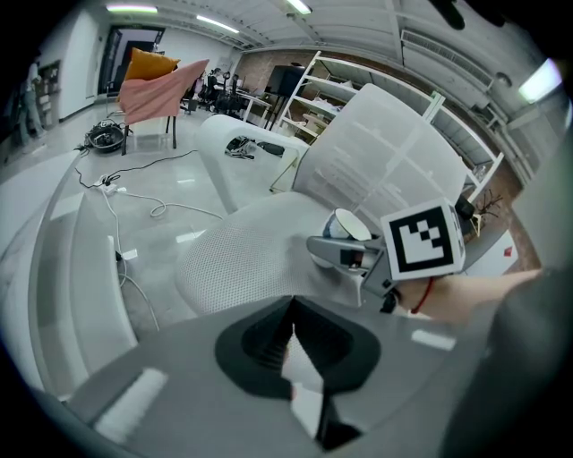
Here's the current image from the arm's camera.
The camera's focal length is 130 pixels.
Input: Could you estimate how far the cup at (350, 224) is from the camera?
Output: 196 mm
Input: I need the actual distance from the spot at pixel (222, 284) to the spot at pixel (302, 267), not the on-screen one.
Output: 126 mm
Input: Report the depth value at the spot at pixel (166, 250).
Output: 447 mm
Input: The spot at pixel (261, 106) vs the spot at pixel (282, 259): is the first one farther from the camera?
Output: yep
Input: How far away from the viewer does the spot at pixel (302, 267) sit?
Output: 222 mm
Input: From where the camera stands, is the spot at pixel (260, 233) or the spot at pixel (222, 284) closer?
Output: the spot at pixel (222, 284)
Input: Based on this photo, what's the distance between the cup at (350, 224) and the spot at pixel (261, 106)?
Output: 4188 mm
